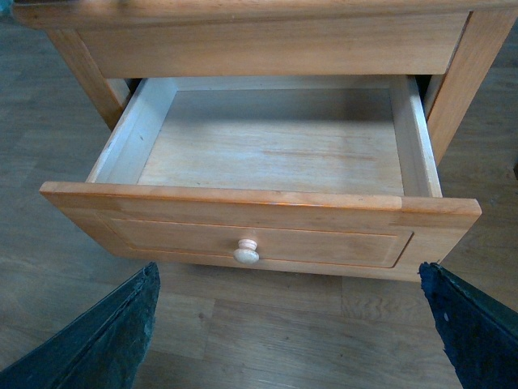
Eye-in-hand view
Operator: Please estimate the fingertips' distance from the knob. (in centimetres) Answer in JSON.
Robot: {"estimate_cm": 20.5}
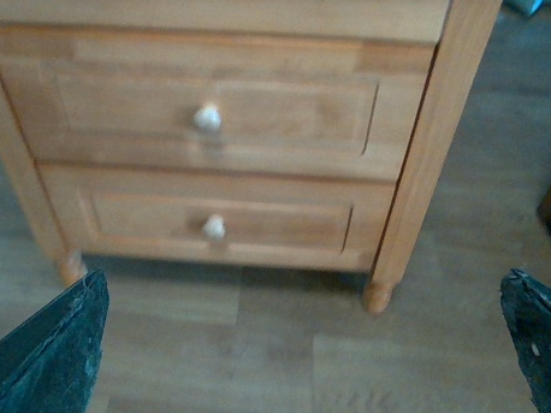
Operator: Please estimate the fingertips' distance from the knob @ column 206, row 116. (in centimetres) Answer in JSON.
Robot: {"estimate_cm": 33.9}
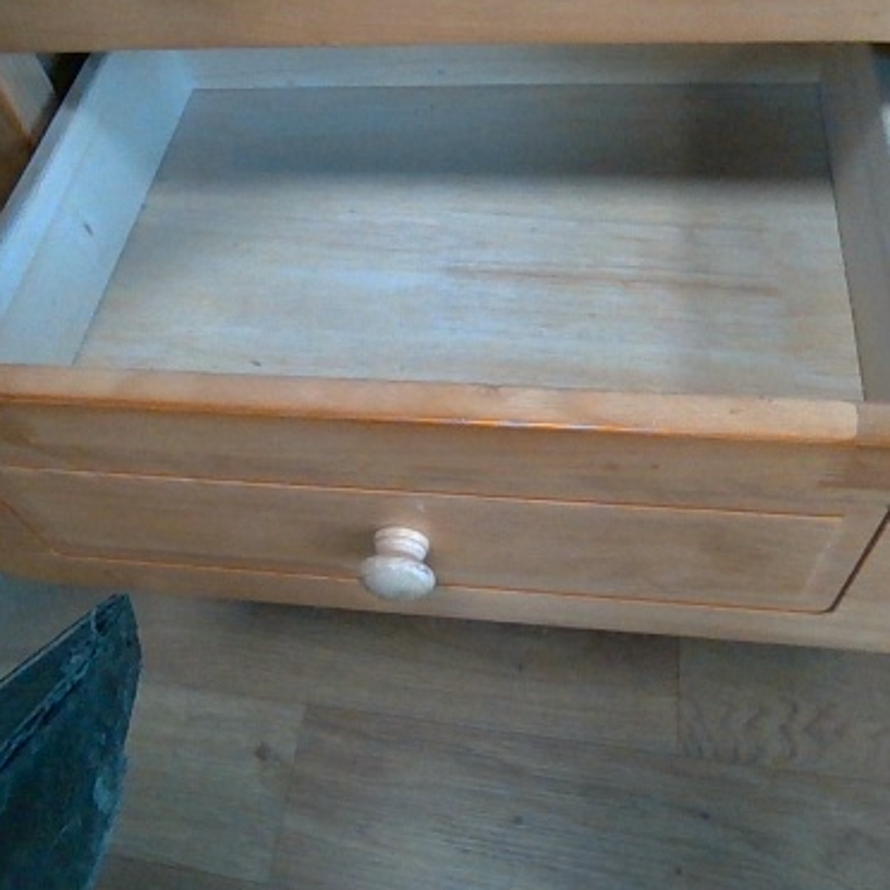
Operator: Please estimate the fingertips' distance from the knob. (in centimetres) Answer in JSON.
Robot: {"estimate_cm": 20.6}
